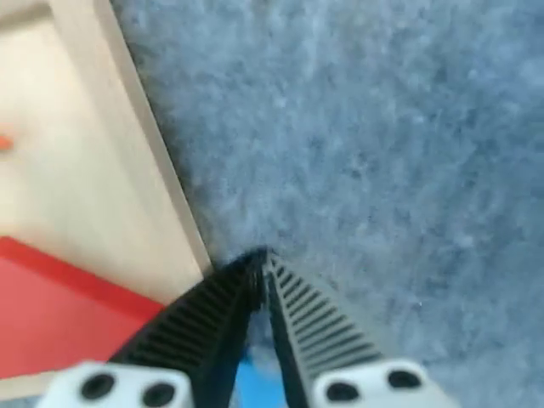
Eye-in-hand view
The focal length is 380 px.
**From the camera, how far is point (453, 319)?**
12.1 centimeters, roughly.

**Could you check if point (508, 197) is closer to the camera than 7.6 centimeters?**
no

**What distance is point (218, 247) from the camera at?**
Approximately 11.5 centimeters.

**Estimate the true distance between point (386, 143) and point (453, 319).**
Best guess: 6.3 centimeters.

